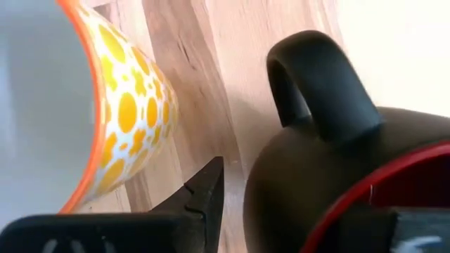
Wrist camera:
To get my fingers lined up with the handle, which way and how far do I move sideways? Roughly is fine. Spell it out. Right: sixteen millimetres
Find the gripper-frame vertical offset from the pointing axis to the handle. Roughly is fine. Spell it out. Up: forty-five millimetres
